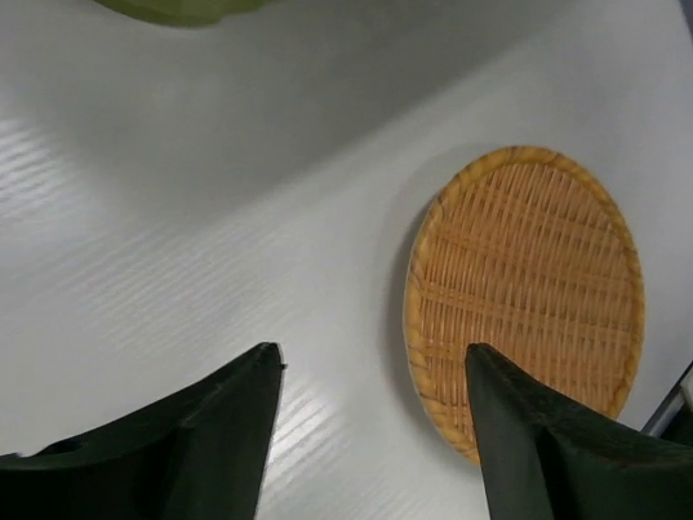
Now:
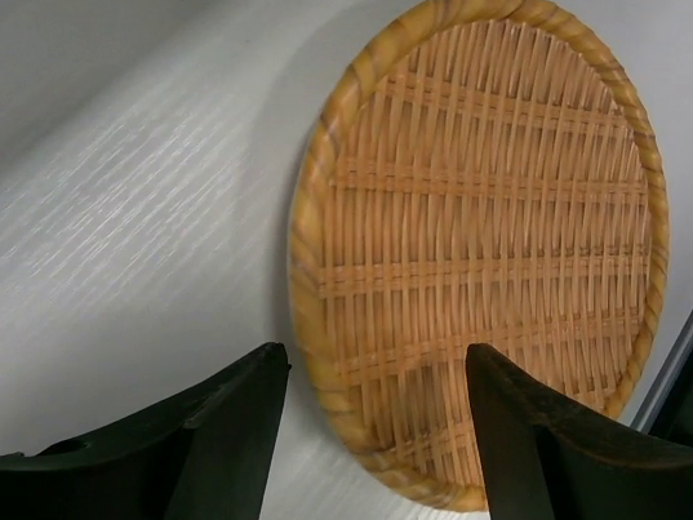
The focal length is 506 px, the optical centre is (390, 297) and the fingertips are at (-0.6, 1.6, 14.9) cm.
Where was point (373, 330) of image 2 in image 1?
[443, 327]
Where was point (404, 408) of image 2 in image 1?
[454, 384]
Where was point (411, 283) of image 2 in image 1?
[468, 307]
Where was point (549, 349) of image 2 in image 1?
[552, 381]
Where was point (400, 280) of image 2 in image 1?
[462, 303]
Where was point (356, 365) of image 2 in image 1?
[432, 344]
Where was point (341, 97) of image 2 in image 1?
[450, 189]
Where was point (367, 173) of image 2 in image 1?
[455, 234]
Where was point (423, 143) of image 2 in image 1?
[488, 225]
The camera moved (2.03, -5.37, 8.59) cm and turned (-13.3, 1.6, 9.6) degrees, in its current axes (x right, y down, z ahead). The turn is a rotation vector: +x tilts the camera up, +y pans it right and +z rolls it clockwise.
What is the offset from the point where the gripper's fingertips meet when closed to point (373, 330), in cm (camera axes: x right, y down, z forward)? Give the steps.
Same point in image 1: (443, 327)
Lens distortion: small
Corrected for the turn = (443, 327) rotated by (13.3, -1.6, -9.6) degrees = (424, 201)
Disparity in y = 201 - 330 = -129 px
Pixels from centre = 201 - 297 = -96 px
Depth = (focal length * move down - pixels from centre * move ahead) / disparity = (506 * (-5.37) - (-96) * 8.59) / (-129) = (-2717.22 - (-824.64)) / (-129) = -1892.58 / (-129) = 14.7 cm
Right of the camera = (x - centre x) * depth / focal length = (373 - 390) * 14.7 / 506 = -0.5 cm
Down from the camera = (y - centre y) * depth / focal length = (330 - 297) * 14.7 / 506 = 1.0 cm
Offset = (right, down, depth) - fingertips = (-0.5, 1.0, 14.7) - (-0.6, 1.6, 14.9) = (0.1, -0.6, -0.2) cm
Between the fingers? yes
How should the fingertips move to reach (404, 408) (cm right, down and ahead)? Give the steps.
Same point in image 1: (454, 384)
Lens distortion: small
Corrected for the turn = (454, 384) rotated by (13.3, -1.6, -9.6) degrees = (443, 256)
Disparity in y = 256 - 408 = -152 px
Pixels from centre = 256 - 297 = -41 px
Depth = (focal length * move down - pixels from centre * move ahead) / disparity = (506 * (-5.37) - (-41) * 8.59) / (-152) = (-2717.22 - (-352.19)) / (-152) = -2365.03 / (-152) = 15.6 cm
Right of the camera = (x - centre x) * depth / focal length = (404 - 390) * 15.6 / 506 = 0.4 cm
Down from the camera = (y - centre y) * depth / focal length = (408 - 297) * 15.6 / 506 = 3.4 cm
Offset = (right, down, depth) - fingertips = (0.4, 3.4, 15.6) - (-0.6, 1.6, 14.9) = (1.0, 1.8, 0.7) cm
Between the fingers? maybe
